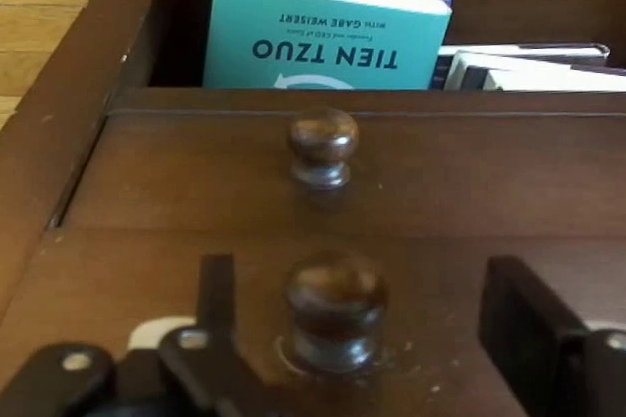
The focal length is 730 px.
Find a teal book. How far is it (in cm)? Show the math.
Pixel: (306, 34)
Opposite edges: (210, 27), (437, 52)
Span in pixels = sqrt((437 - 210)**2 + (52 - 27)**2) = 228 px
Physical span ~ 16.0 cm
Depth = focal length * physical span / span in pixels = 730 * 16.0 / 228 = 51.2 cm
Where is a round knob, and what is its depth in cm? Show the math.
Pixel: (323, 127)
Opposite edges: (323, 108), (323, 188)
Span in pixels = 188 - 108 = 80 px
Physical span ~ 3.0 cm
Depth = focal length * physical span / span in pixels = 730 * 3.0 / 80 = 27.4 cm
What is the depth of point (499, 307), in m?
0.155
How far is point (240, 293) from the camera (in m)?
0.220
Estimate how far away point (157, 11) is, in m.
0.465
